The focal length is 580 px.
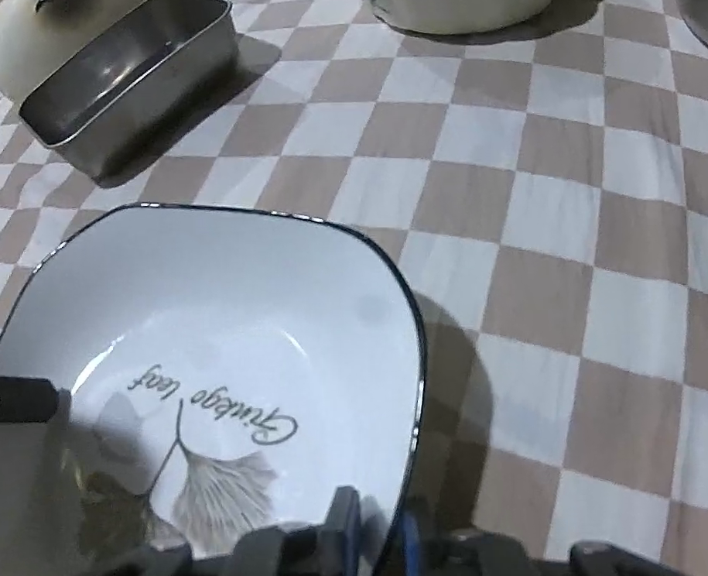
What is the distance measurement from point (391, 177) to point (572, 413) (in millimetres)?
130

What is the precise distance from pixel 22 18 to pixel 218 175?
22.4cm

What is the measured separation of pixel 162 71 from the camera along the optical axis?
0.932 ft

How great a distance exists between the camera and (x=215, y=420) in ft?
0.668

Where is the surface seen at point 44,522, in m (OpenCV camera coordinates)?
(-0.122, 0.086, 0.185)

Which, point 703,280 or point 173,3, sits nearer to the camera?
point 703,280

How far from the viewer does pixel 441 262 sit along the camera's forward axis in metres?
0.221

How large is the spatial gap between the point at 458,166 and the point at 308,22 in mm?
172

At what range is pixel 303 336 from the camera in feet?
0.670

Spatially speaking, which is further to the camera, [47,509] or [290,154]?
[290,154]

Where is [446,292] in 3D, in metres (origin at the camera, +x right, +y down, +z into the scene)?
(0.034, 0.001, 0.213)

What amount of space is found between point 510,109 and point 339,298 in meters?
0.138

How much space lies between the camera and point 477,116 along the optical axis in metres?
0.260

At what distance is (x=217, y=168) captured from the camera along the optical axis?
28.5cm

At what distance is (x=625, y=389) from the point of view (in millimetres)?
174

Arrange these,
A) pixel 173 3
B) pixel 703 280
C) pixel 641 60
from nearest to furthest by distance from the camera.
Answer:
pixel 703 280
pixel 641 60
pixel 173 3

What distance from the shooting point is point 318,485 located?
6.97 inches

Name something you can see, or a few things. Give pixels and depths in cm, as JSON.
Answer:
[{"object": "plate", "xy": [228, 300], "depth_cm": 22.0}]
